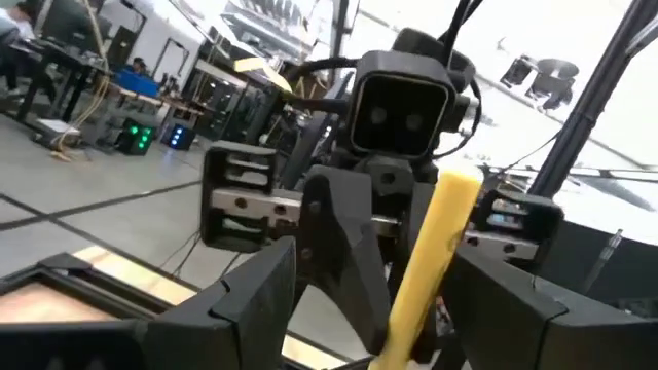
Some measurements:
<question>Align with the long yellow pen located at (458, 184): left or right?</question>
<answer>For the long yellow pen located at (458, 184), it's right.</answer>
